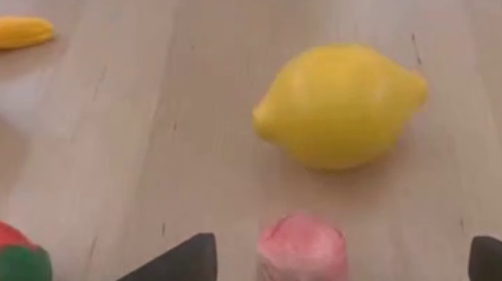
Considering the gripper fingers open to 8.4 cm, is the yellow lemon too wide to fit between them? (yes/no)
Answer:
No.
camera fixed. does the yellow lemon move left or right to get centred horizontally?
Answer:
left
